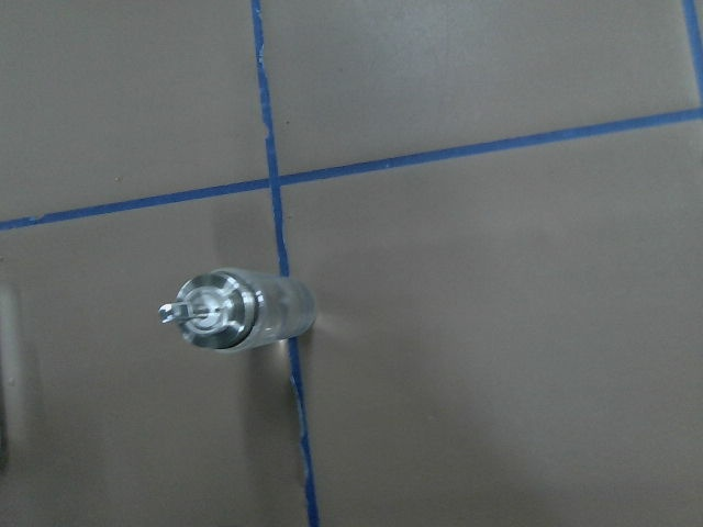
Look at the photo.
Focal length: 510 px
Q1. Hey, which is nearer the camera, the spot at pixel (x=17, y=73) or the spot at pixel (x=559, y=157)?
A1. the spot at pixel (x=559, y=157)

Q2. Which is closer: the spot at pixel (x=186, y=309), the spot at pixel (x=294, y=129)?
A2. the spot at pixel (x=186, y=309)

Q3. How far off is the spot at pixel (x=425, y=302) from the spot at pixel (x=559, y=157)? I need it in meters.
A3. 0.18 m

Q4. From this vantage point, how far off is the spot at pixel (x=76, y=499)? I need it in meters.
A4. 0.52 m

Q5. How far into the scene is the spot at pixel (x=425, y=302), counting from the camera? I need it in meters.
A5. 0.48 m

